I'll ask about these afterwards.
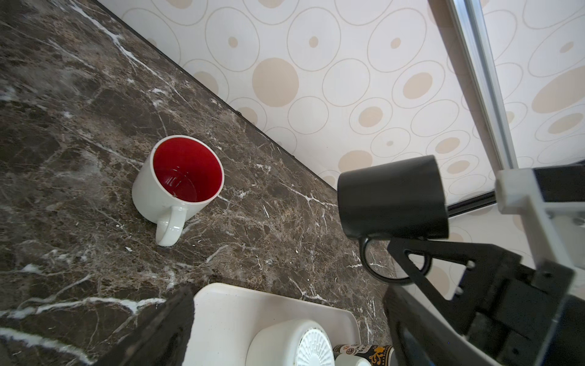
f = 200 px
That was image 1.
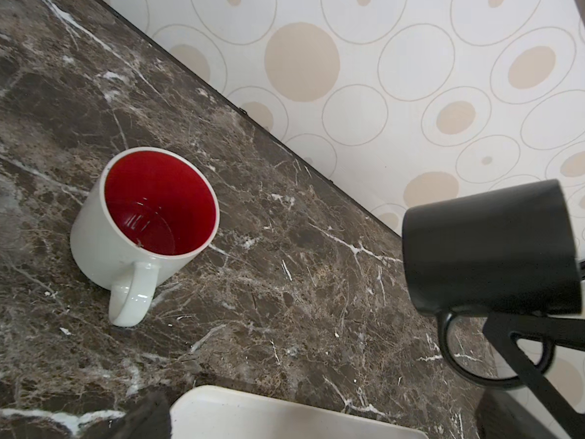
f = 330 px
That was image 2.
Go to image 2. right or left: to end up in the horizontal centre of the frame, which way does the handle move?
right

